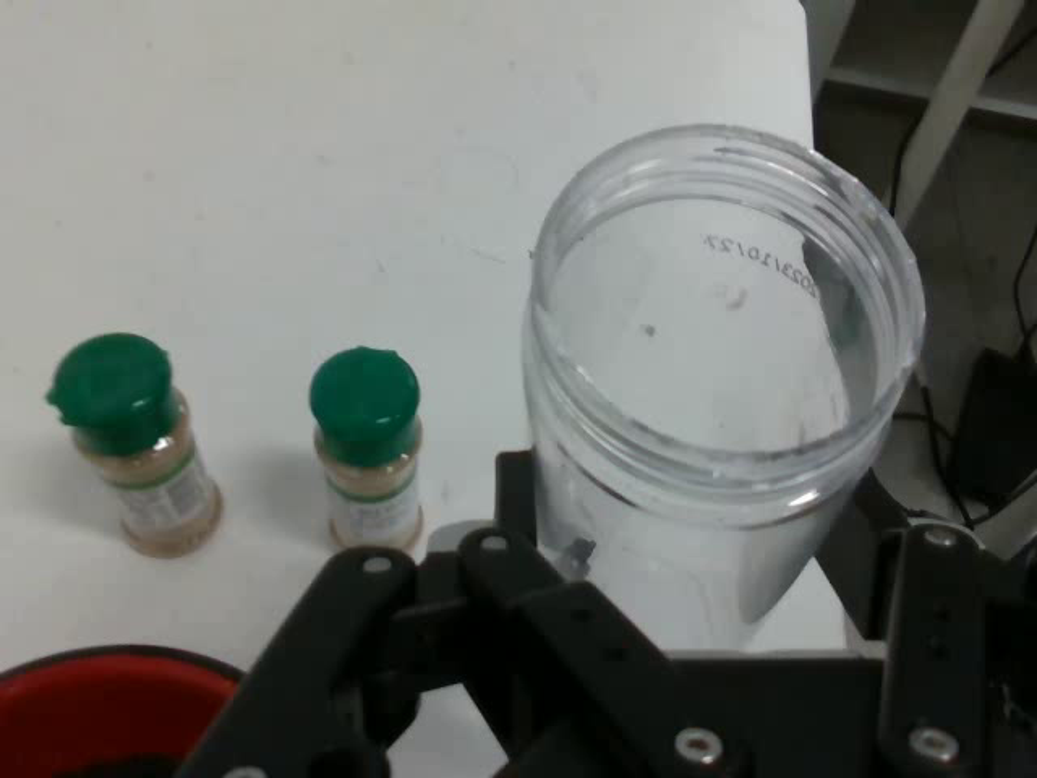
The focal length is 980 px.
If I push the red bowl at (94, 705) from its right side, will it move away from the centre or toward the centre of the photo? away from the centre
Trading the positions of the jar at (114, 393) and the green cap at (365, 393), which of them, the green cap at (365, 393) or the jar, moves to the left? the green cap
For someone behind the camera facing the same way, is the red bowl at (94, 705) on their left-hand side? yes
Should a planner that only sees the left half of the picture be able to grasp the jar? yes
